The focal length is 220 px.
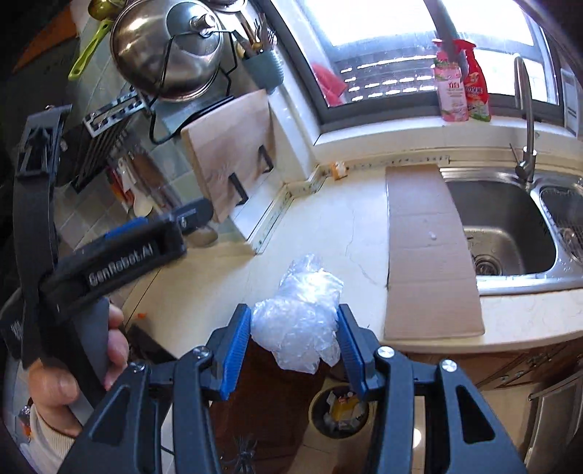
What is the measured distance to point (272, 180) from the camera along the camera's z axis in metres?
0.684

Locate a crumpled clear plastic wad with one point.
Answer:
[298, 321]

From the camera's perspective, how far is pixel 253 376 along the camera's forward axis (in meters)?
0.532

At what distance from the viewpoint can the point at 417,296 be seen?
12.56 inches

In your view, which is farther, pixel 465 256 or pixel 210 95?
pixel 210 95

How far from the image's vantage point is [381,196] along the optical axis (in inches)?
21.45

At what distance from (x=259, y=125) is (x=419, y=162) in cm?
48.1

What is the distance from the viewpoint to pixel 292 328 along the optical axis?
11.7 centimetres

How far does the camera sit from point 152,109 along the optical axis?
0.289 m

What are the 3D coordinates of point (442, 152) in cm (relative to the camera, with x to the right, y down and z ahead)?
(45.9, -29.8, 51.7)

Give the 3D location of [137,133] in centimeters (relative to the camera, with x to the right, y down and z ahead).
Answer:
(-37.9, -28.6, 39.1)

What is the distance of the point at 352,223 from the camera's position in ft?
1.716

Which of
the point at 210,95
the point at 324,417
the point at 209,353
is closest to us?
the point at 209,353

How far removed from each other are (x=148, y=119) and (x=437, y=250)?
65.9cm

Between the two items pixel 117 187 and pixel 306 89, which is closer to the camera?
pixel 117 187

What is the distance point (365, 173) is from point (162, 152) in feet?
1.928

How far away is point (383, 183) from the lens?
0.579m

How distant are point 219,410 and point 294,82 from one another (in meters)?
0.994
